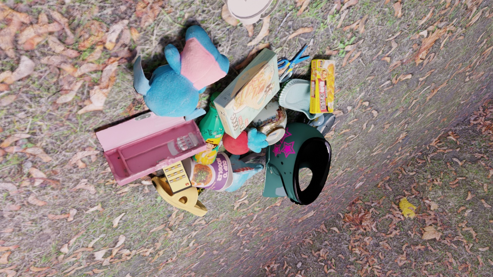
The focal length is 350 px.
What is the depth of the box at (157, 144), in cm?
82.4
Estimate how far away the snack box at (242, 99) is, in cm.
87.9
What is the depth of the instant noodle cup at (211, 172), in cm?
103.3
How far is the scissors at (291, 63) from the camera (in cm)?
95.7
